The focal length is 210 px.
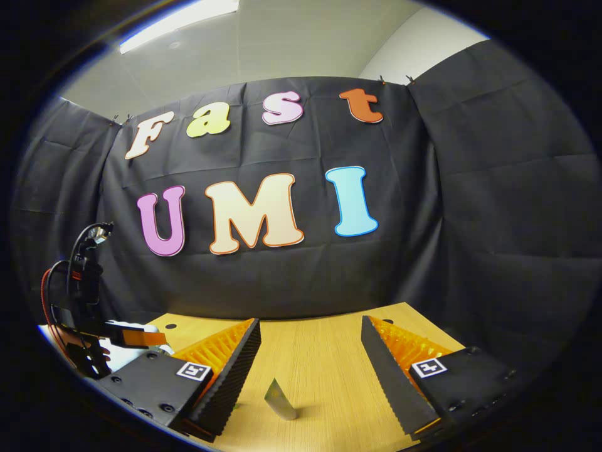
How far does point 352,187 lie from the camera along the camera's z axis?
2.455 ft

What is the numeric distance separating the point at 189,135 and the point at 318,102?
2.134ft

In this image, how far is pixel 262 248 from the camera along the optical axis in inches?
28.61

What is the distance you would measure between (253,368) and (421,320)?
0.577 metres

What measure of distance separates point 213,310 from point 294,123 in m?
0.991

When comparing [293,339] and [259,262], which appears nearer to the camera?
[293,339]

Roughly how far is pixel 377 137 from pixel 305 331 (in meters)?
0.955

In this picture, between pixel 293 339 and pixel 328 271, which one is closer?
pixel 293 339

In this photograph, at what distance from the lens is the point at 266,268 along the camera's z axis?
0.722 metres

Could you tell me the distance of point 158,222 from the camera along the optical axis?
728 mm

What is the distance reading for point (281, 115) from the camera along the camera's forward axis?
0.793 metres

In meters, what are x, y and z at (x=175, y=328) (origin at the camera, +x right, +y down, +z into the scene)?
(-0.553, 0.488, 0.627)

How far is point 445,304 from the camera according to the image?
0.670m

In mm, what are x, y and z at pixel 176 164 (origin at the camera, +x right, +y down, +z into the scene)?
(-574, -322, 749)

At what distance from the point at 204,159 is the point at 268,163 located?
292mm

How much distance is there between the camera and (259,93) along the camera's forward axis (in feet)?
2.633

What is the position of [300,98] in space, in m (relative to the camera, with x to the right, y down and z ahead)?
(-0.011, -0.714, 0.802)

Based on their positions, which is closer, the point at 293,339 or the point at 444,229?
the point at 293,339

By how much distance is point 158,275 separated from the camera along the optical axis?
71.8 centimetres

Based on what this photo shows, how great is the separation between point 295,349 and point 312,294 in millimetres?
261

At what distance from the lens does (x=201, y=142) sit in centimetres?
76.5
